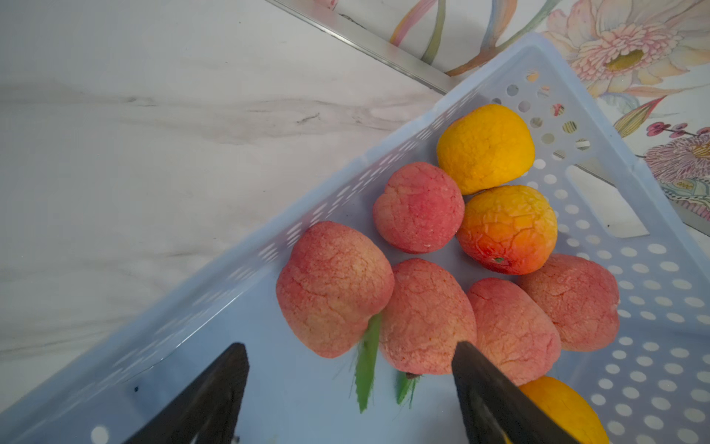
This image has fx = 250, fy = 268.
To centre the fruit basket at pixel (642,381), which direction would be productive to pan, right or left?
Right
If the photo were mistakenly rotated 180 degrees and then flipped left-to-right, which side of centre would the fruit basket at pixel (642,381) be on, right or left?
Right
